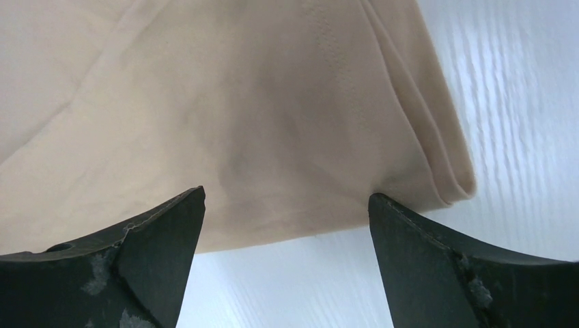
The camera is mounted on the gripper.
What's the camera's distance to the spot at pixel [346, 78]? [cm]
about 13.0 cm
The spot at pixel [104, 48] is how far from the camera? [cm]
about 17.9 cm
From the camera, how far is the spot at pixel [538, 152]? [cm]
about 12.4 cm
